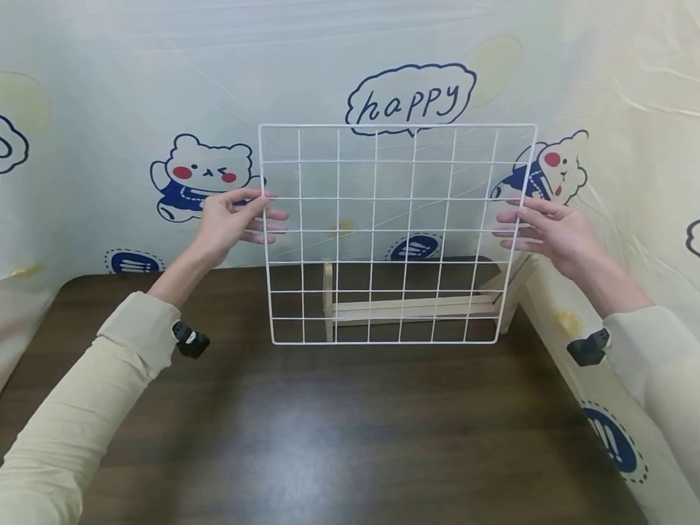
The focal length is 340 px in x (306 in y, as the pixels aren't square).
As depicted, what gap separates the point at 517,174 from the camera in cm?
67.4

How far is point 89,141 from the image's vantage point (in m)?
0.490

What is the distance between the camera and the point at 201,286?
2.510 ft

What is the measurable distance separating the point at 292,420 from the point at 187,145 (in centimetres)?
51.7

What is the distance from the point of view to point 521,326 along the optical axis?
0.733 m

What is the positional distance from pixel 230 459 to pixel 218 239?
0.398m

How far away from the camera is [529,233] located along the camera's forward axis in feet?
1.628

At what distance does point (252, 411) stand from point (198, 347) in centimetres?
24.4

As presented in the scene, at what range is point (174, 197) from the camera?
59.2 centimetres

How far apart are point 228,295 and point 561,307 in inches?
25.67

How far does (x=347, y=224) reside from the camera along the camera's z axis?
0.739 meters

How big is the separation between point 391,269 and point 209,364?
710 mm

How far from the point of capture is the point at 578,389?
62.4cm

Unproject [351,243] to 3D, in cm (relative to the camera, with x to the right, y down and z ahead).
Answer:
(0.2, -5.0, 81.9)

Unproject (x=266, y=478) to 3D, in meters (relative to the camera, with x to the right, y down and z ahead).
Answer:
(-0.127, 0.364, 0.515)

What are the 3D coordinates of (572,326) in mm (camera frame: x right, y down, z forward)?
(370, 118, 596)

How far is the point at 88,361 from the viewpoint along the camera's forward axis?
29.3 centimetres
